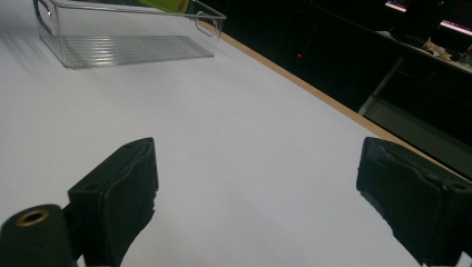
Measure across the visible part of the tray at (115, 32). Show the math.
True span ≈ 26.4 cm
Edges: (39, 34), (219, 34)
Span in the image = 219 - 39 = 180 px
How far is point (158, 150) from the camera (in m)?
0.232
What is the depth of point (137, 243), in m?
0.161
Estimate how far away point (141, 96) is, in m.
0.291
